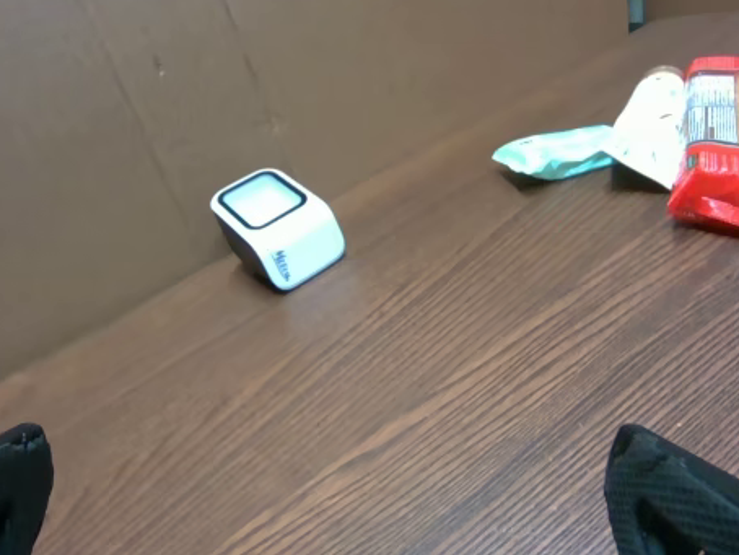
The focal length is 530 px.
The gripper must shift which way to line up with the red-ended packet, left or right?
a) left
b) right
b) right
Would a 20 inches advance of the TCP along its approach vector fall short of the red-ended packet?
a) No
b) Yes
a) No
